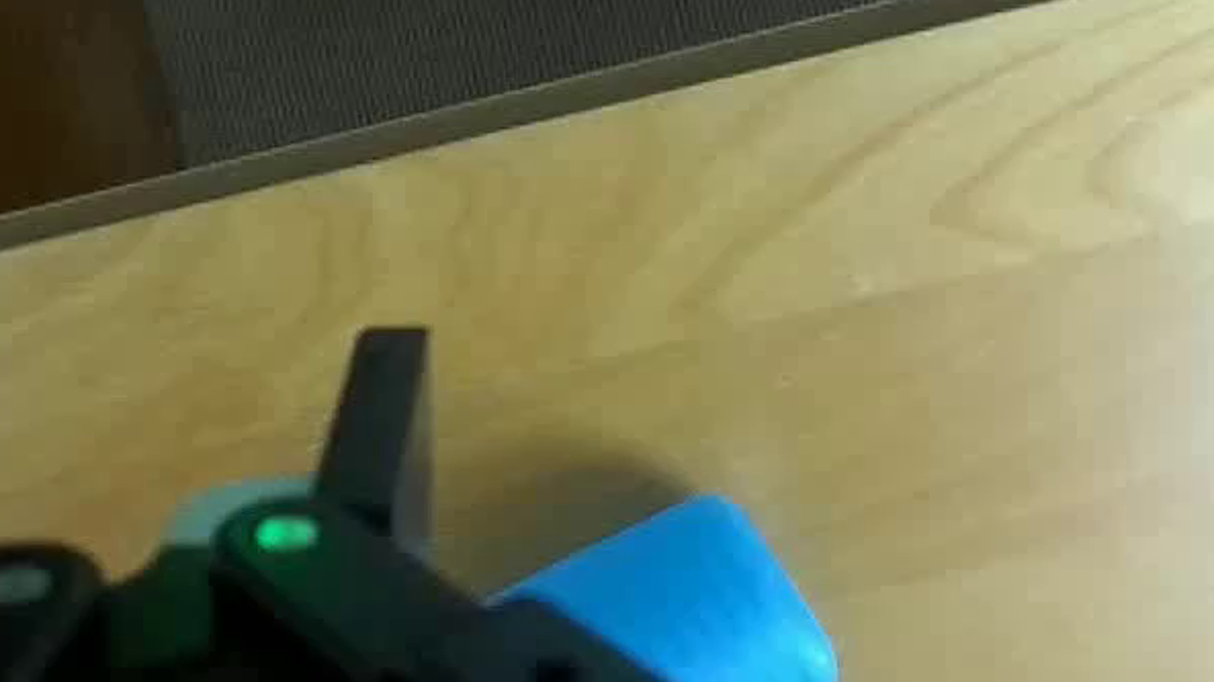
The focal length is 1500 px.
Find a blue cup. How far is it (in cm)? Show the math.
Position in the image: (690, 617)
Edge pixels: (597, 541), (838, 672)
Size in pixels = √((838 − 597)² + (672 − 541)²) = 274 px
Physical size ≈ 6.5 cm
Depth = focal length × physical size / size in pixels = 1500 × 6.5 / 274 = 35.6 cm
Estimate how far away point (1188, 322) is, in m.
0.397
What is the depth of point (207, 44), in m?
1.195
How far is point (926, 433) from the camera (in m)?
0.404
